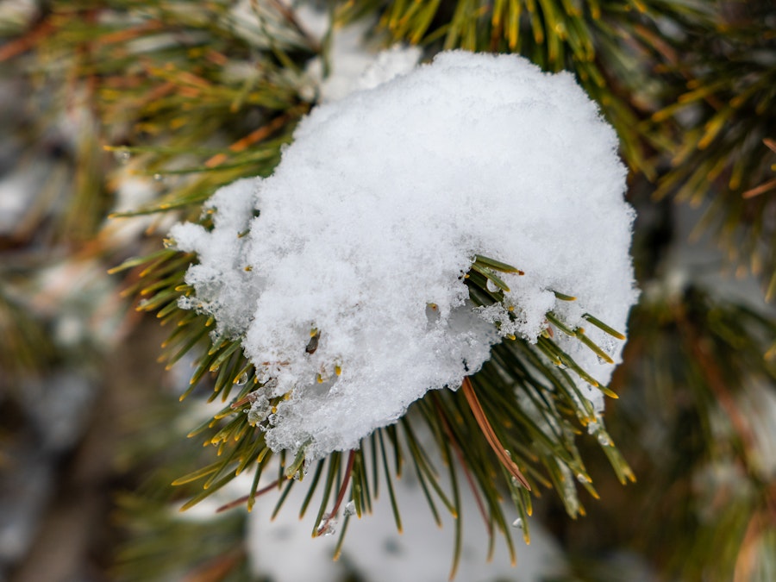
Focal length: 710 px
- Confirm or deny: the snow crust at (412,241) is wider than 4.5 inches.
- no
